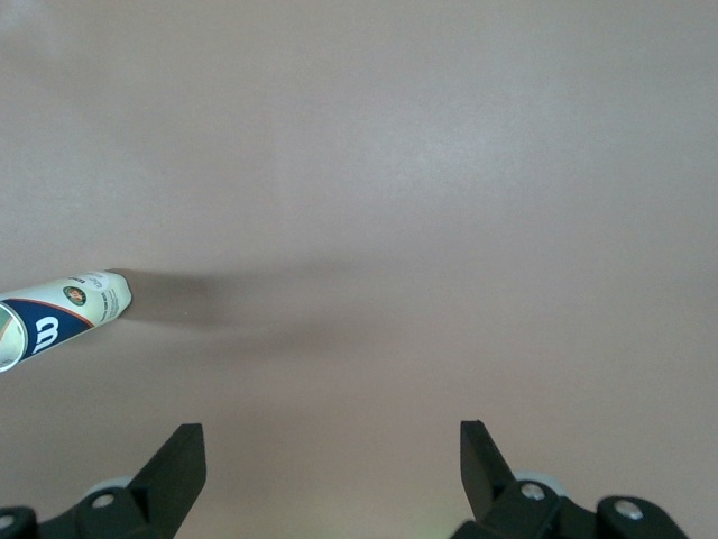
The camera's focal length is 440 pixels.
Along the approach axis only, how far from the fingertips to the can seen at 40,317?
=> Projected onto the approach axis, the distance from the fingertips to the can seen at 40,317 comes to 11 inches.
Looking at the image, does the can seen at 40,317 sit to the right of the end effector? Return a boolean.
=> false
